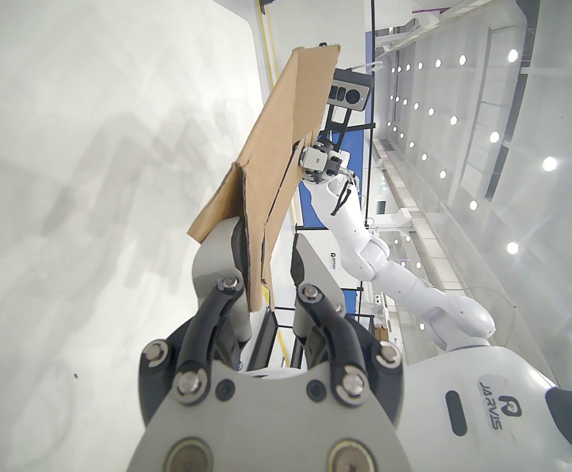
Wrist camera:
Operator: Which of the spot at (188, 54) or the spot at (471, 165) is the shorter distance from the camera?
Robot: Looking at the spot at (188, 54) and the spot at (471, 165), what sits nearer the lens is the spot at (188, 54).
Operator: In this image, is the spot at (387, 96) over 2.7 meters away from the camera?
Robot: yes
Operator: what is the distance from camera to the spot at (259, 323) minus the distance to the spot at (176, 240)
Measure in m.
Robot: The distance from the camera to the spot at (259, 323) exceeds that to the spot at (176, 240) by 1.9 meters.
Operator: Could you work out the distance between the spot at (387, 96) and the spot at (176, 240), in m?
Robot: distance from the spot at (387, 96) to the spot at (176, 240) is roughly 7.7 meters
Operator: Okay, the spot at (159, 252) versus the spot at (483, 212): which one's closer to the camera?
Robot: The spot at (159, 252) and the spot at (483, 212) differ in depth, and the closer of them is the spot at (159, 252).
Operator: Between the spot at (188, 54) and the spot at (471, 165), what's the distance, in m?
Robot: The straight-line distance between the spot at (188, 54) and the spot at (471, 165) is 5.7 meters.
